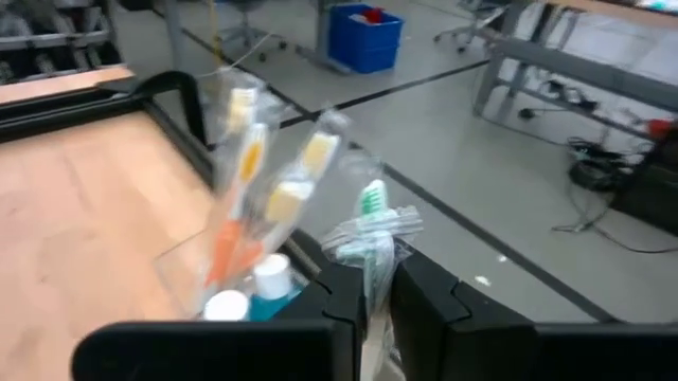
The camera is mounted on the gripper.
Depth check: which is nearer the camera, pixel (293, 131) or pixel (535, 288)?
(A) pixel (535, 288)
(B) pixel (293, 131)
A

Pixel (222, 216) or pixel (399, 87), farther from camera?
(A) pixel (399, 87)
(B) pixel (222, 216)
A

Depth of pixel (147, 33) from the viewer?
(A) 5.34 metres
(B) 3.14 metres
B

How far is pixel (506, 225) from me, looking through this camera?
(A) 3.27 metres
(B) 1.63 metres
B

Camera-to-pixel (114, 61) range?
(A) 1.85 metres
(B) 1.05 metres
A

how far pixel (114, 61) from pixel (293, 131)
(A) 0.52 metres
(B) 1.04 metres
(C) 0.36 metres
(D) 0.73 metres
B

